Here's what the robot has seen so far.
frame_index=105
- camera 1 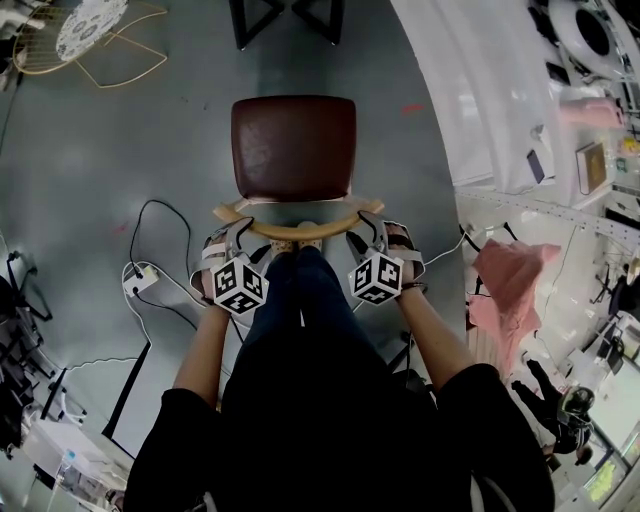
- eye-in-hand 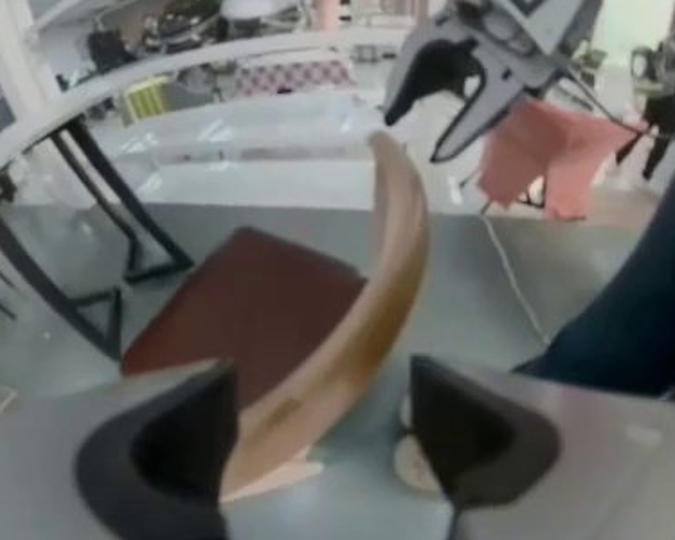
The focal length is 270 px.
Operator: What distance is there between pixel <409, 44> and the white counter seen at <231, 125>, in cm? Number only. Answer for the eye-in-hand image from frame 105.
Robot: 124.0
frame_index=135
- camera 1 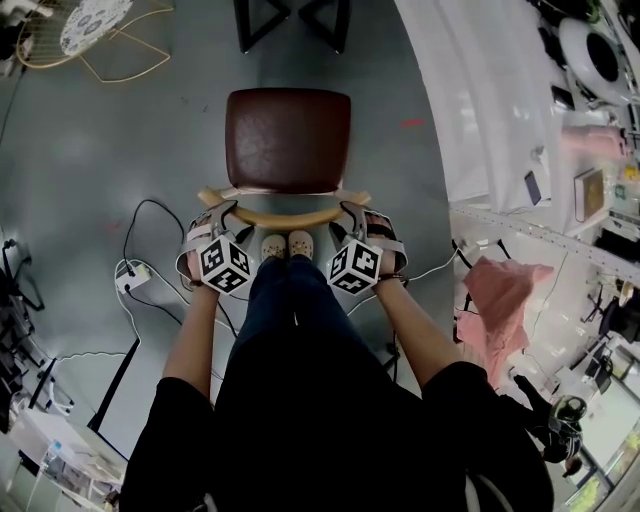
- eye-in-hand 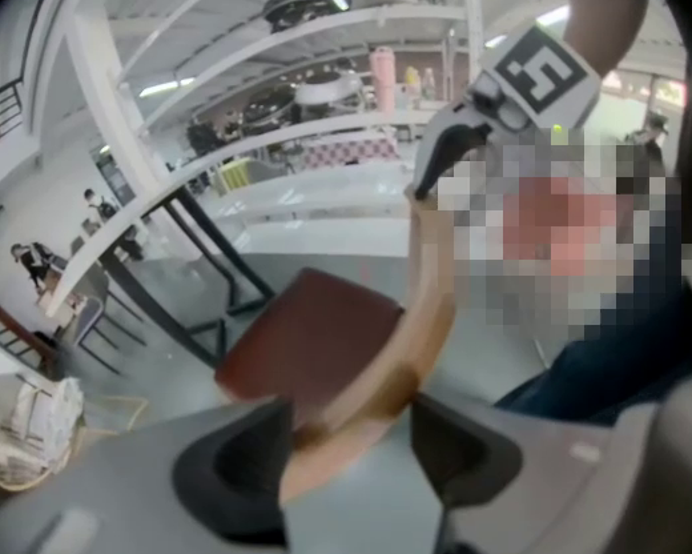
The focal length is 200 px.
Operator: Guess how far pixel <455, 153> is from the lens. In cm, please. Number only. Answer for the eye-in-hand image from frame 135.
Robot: 19.4
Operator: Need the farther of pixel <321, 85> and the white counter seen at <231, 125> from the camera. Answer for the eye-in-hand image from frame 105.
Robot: pixel <321, 85>
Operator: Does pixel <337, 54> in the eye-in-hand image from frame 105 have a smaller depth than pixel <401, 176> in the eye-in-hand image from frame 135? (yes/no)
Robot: no
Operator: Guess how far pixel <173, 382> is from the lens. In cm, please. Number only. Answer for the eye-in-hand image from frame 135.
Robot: 80.2
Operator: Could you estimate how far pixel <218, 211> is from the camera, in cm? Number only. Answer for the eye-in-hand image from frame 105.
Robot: 128.5
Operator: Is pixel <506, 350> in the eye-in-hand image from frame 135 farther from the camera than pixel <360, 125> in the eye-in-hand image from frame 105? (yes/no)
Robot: no
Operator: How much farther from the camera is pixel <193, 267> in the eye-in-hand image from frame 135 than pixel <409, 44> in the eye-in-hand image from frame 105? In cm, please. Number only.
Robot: 133.4
